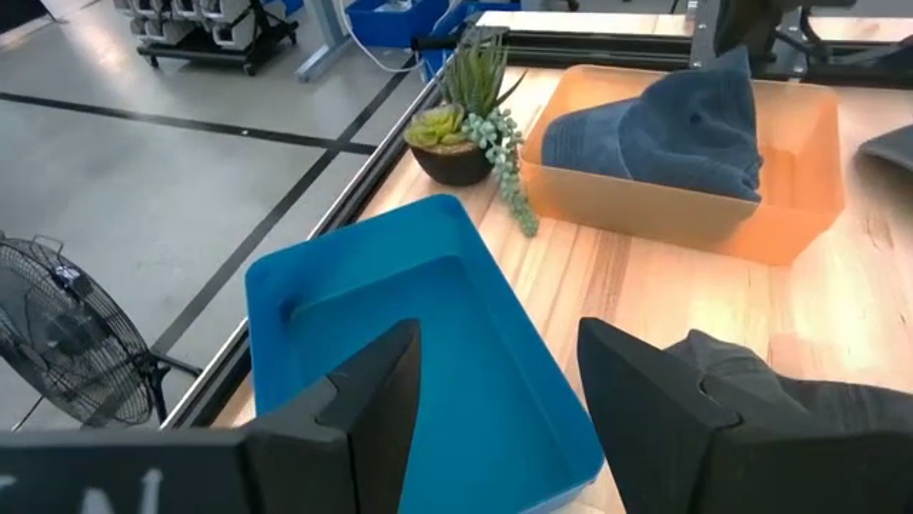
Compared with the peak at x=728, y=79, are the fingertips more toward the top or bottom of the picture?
The fingertips are nearer the bottom of the picture than the peak at x=728, y=79.
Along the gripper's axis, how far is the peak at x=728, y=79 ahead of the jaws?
Around 0.348 metres forward.
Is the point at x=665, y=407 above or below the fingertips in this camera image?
In the camera image, the point at x=665, y=407 is below the fingertips.
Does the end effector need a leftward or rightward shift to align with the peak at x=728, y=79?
Right, as far as I can tell.
